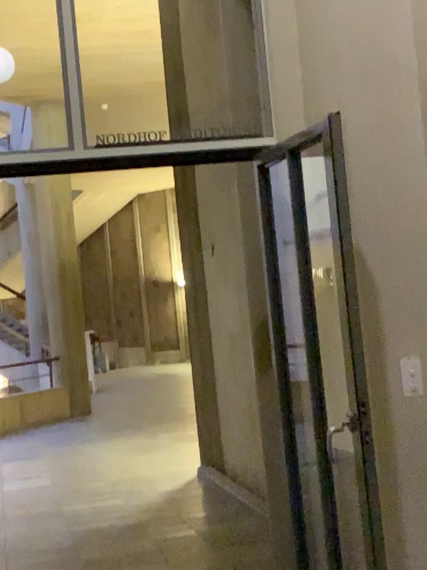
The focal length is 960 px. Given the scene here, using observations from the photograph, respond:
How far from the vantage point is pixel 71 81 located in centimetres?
402

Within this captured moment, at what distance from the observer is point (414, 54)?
12.4ft

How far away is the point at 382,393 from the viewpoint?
3635 mm

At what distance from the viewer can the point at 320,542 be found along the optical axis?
4040mm

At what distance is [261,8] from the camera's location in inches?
183

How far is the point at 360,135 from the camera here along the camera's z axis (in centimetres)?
384

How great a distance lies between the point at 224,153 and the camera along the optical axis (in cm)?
397

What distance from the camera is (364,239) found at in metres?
3.86
